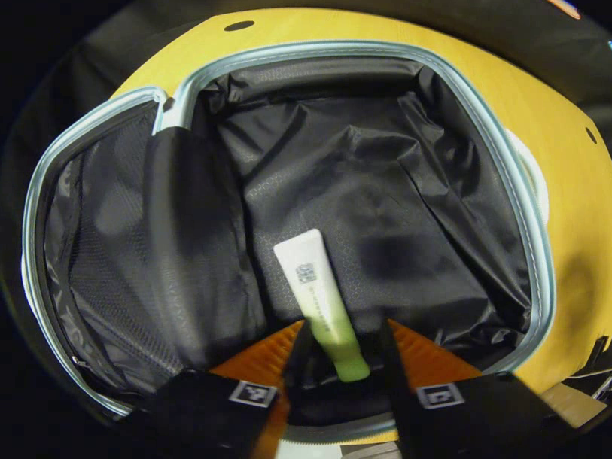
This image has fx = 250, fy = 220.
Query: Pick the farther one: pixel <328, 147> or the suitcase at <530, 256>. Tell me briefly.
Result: Pixel <328, 147> is further.
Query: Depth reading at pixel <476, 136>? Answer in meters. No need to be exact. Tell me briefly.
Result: The depth is 0.14 meters.
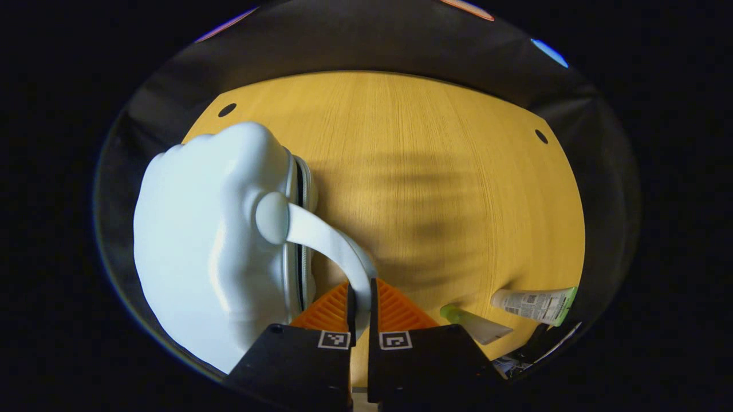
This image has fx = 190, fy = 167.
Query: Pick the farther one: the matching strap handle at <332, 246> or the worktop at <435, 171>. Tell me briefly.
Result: The worktop is further.
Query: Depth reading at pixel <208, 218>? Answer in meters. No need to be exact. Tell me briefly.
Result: The depth is 0.07 meters.
